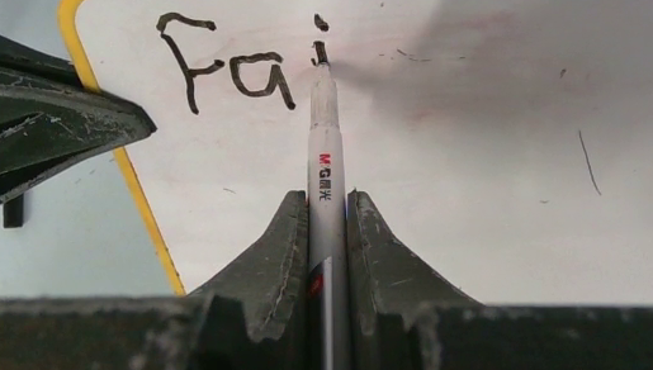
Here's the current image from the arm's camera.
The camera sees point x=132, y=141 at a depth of 20.4 cm.
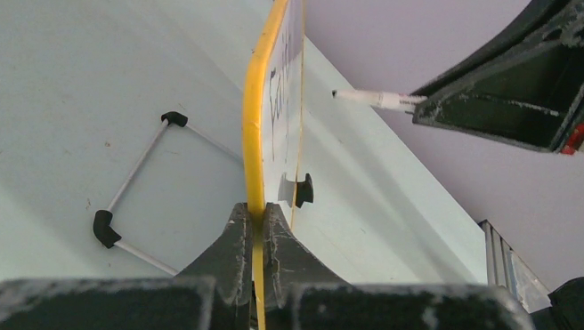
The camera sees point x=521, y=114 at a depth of 23.6 cm.
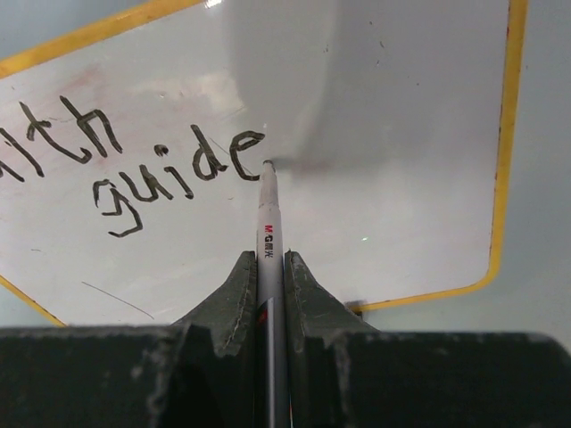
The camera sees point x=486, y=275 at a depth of 23.3 cm.
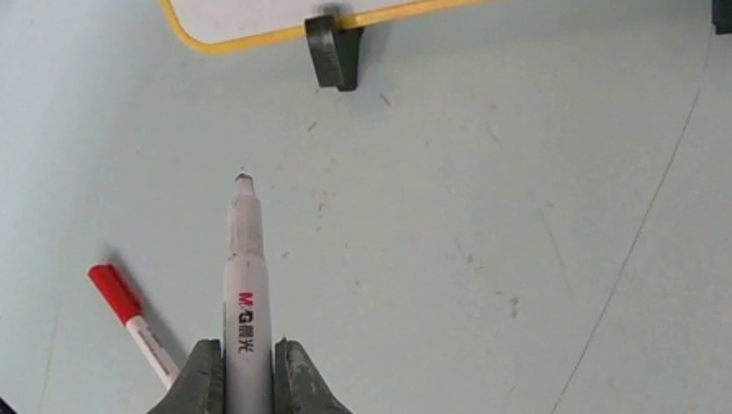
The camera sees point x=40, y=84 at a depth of 43.6 cm.
